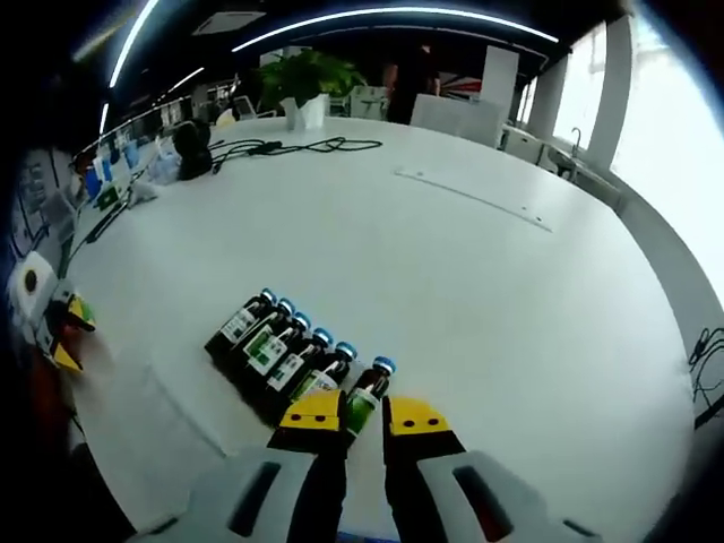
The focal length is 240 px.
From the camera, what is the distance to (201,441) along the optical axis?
3.73 inches

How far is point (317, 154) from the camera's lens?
464mm

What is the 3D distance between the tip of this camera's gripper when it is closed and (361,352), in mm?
36

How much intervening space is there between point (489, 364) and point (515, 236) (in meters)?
0.207

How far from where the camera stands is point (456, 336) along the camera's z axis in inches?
6.73

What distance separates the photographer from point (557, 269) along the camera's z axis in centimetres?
24.1

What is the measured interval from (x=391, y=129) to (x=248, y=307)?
0.818 m

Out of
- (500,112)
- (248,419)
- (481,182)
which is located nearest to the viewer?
(248,419)

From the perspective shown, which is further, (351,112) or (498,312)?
(351,112)

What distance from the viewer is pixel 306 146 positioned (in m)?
0.496

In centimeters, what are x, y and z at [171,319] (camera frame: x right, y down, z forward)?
(-18.2, 3.9, 15.6)

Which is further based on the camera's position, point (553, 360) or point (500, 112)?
point (500, 112)

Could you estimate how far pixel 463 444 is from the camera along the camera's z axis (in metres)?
0.113

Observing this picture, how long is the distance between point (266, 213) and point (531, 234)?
37.3 centimetres

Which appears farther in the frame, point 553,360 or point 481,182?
point 481,182

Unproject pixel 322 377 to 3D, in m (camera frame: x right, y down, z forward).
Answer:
(-0.029, 0.058, 0.127)

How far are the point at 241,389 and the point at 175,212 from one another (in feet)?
1.132

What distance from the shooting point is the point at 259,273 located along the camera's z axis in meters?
0.204

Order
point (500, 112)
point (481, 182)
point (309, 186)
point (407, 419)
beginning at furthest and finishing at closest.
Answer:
1. point (500, 112)
2. point (481, 182)
3. point (309, 186)
4. point (407, 419)

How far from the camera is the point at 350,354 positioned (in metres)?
0.142

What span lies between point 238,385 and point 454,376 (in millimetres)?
147

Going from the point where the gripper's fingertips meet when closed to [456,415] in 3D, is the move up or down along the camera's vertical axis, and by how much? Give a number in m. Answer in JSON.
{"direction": "down", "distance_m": 0.034}

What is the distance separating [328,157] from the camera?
0.448 meters

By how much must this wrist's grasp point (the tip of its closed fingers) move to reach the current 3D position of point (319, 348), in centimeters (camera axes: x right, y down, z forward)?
(-4.5, -0.9, 1.5)

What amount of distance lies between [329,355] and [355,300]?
0.060 m

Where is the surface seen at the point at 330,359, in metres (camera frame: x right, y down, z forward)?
(-0.026, 0.050, 0.137)

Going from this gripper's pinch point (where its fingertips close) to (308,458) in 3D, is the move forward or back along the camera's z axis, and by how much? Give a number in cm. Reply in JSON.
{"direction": "back", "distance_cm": 7.3}
